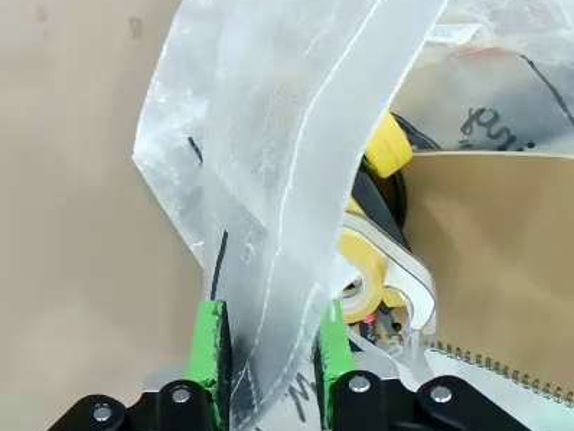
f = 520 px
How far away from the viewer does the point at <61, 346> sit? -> 12.6 inches
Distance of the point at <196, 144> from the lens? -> 12.5 inches
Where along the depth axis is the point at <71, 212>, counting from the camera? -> 12.0 inches
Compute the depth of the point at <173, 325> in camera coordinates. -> 13.4 inches
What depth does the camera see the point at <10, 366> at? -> 12.2 inches
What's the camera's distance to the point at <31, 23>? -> 10.7 inches
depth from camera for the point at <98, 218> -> 12.3 inches
